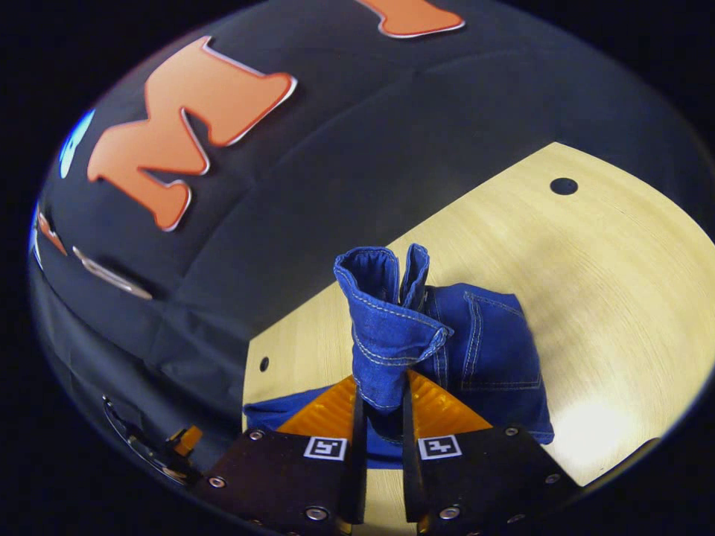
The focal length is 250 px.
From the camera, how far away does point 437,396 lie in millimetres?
98

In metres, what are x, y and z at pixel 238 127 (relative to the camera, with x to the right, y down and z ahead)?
(-0.176, -0.227, 0.254)

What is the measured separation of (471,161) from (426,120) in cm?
14.0

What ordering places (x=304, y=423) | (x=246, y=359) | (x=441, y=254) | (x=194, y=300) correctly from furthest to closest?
(x=246, y=359) > (x=194, y=300) > (x=441, y=254) > (x=304, y=423)

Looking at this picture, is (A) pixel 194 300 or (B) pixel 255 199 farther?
(A) pixel 194 300

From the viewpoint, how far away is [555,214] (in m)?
0.285

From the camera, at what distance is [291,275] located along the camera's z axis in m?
0.539

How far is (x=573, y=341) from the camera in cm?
18.0

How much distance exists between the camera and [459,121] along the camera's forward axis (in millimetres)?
307

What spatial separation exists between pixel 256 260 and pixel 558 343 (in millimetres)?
548

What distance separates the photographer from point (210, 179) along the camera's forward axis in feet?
1.008

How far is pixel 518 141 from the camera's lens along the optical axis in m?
0.348

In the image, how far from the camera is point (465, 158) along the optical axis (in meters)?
0.376

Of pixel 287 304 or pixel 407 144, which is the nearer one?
pixel 407 144

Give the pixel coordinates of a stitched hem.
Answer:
(386,327)

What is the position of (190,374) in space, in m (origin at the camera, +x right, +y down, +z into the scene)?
(-0.615, 0.423, 0.616)

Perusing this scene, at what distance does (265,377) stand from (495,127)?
87.3 centimetres

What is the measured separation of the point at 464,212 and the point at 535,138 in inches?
11.13
